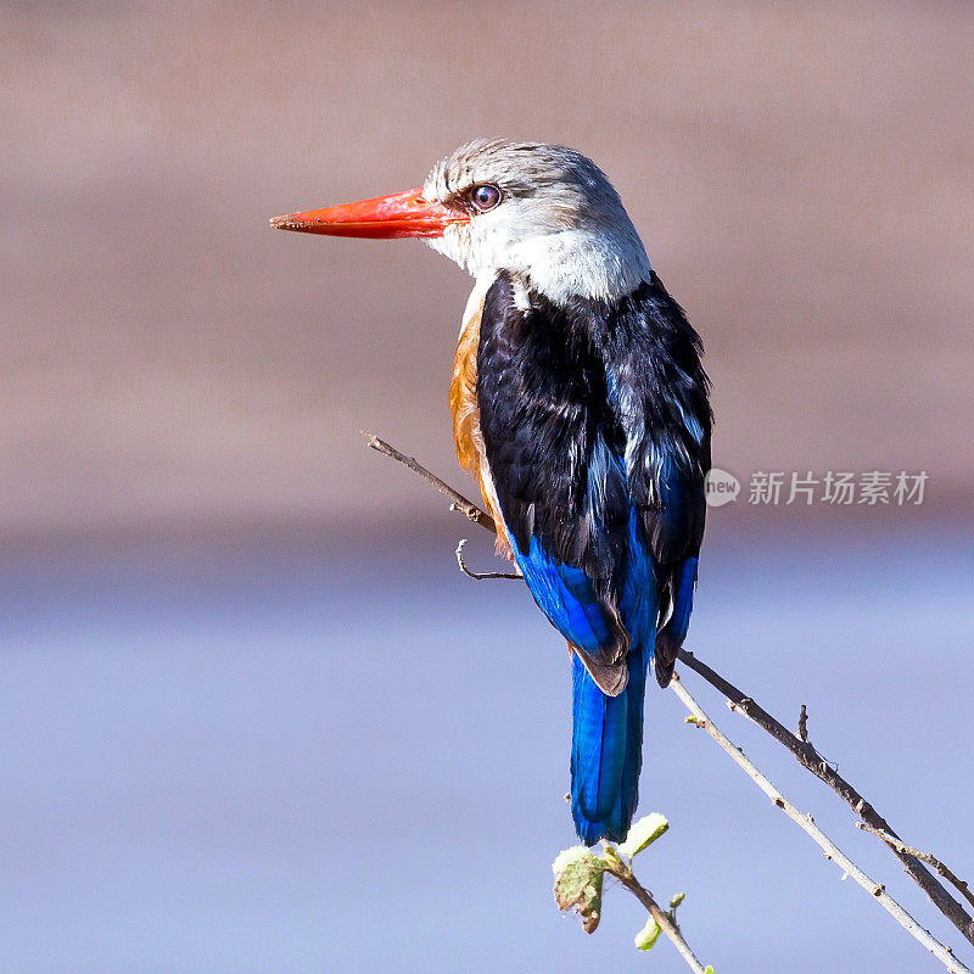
1. Does the kingfisher fit in 1.3 inches of space side to side?
No.
